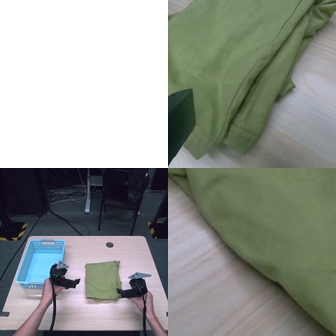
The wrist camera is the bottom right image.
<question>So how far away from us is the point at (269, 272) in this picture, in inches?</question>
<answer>7.9 inches</answer>
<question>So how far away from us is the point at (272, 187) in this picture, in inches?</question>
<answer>9.0 inches</answer>
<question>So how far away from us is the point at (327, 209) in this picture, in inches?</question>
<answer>9.4 inches</answer>
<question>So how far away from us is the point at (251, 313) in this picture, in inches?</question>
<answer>8.1 inches</answer>
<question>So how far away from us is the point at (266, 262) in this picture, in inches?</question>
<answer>8.0 inches</answer>
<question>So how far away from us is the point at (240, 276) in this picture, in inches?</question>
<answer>8.5 inches</answer>
